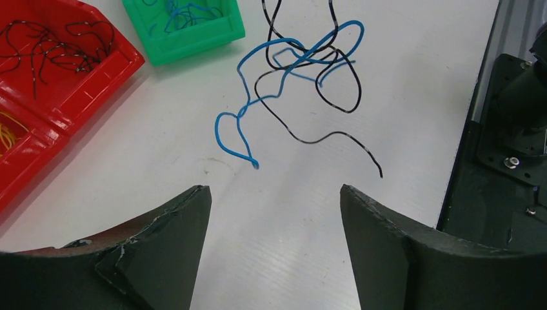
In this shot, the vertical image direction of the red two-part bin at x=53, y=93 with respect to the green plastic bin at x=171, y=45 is down.
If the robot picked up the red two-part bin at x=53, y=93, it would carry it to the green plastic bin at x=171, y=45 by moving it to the right in the frame.
